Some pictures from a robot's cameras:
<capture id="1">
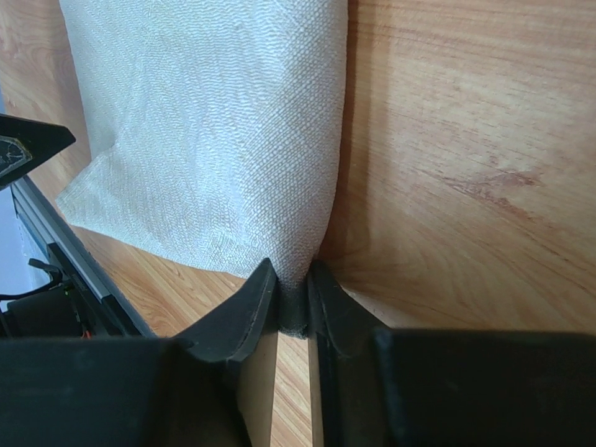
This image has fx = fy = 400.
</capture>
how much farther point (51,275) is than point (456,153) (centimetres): 35.9
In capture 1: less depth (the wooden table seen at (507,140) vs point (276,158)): wooden table seen at (507,140)
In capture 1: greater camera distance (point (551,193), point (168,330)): point (168,330)
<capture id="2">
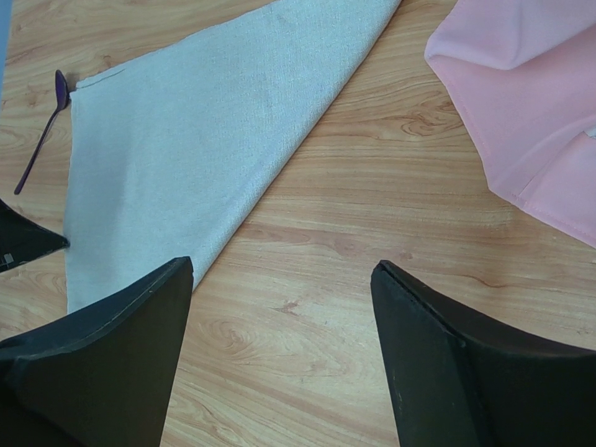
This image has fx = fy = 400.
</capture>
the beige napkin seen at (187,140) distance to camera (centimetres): 42.0
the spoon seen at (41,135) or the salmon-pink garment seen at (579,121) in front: salmon-pink garment
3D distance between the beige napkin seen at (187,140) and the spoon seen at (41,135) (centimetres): 30.5
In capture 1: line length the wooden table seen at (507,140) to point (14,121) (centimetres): 31.0
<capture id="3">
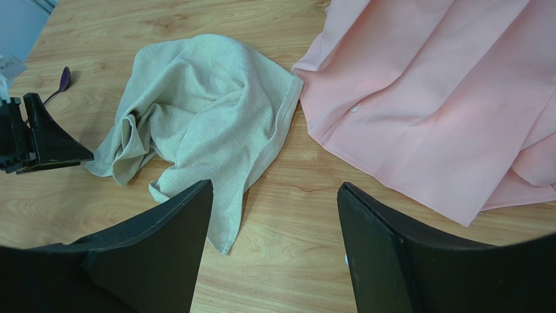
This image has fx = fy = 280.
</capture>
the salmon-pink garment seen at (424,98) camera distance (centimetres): 28.9
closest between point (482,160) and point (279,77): point (482,160)
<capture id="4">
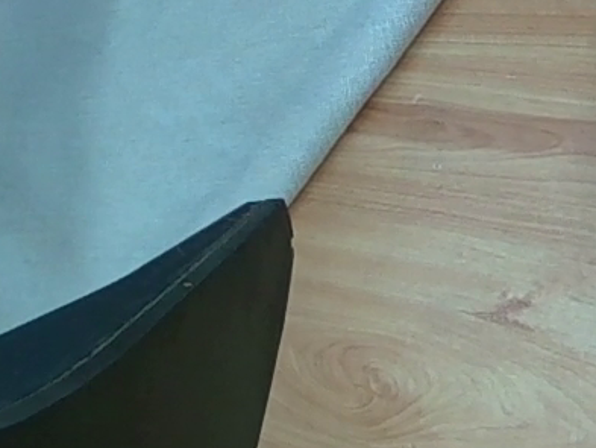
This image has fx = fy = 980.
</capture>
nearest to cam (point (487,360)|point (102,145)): point (487,360)
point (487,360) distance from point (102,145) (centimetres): 22.8
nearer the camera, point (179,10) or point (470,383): point (470,383)
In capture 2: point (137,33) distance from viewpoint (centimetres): 47.8
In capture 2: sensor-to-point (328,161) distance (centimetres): 34.0
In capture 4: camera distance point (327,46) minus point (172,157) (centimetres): -6.3
